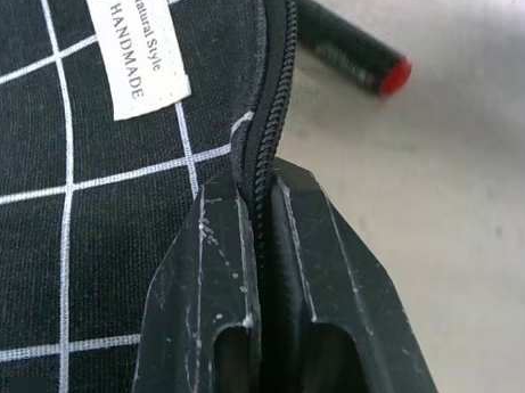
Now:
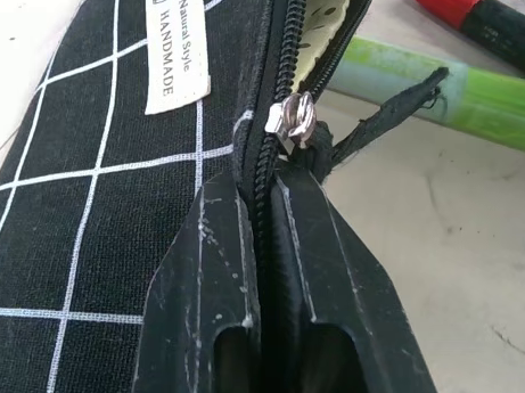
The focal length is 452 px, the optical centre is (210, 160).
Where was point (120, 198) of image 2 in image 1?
moved
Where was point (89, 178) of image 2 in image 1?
moved
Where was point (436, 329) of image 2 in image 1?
hidden
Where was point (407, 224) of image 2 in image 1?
hidden
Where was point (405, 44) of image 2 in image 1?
hidden
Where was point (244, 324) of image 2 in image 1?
on the gripper
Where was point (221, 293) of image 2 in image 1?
on the gripper
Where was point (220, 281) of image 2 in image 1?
on the gripper
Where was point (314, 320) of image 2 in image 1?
on the gripper
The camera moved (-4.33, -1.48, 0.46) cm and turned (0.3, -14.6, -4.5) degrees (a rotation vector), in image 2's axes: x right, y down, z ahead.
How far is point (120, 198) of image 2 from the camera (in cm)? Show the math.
Match in image 1: it moved, so can't triangulate
Estimated depth: about 13.1 cm
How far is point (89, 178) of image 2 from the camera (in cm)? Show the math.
Match in image 1: it moved, so can't triangulate
Estimated depth: about 14.3 cm
